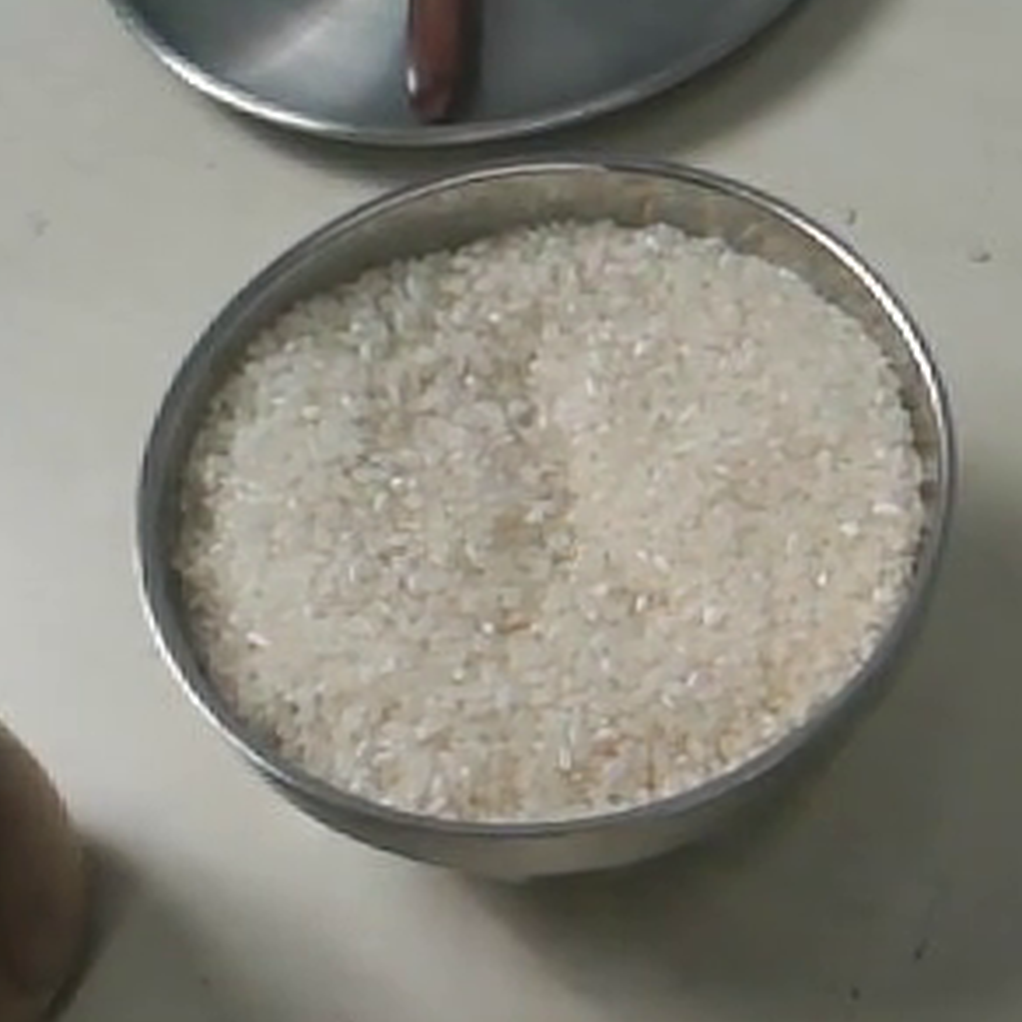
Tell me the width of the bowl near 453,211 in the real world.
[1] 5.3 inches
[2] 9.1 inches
1
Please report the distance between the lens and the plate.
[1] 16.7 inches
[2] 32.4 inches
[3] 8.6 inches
1
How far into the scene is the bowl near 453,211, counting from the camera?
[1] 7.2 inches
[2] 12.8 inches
2
